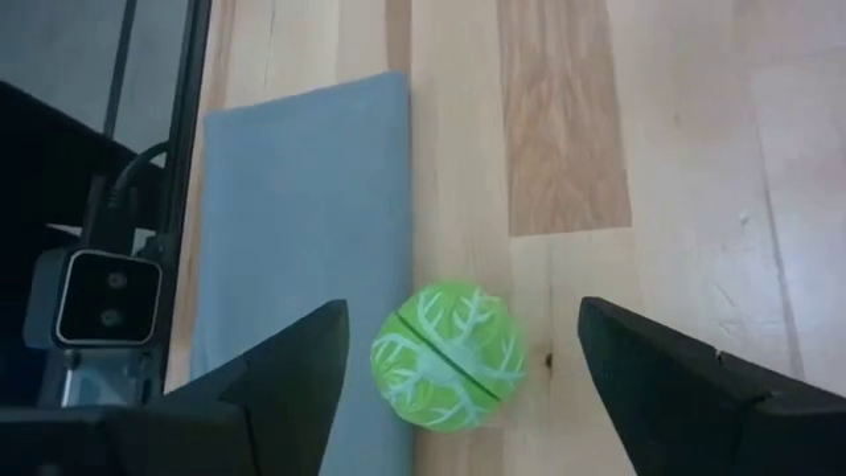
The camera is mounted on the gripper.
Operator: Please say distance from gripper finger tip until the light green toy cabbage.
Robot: 31 millimeters.
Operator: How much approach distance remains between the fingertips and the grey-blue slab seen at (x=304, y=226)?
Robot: 92 millimeters.
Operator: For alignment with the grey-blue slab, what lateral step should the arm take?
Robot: 66 millimeters to the left.
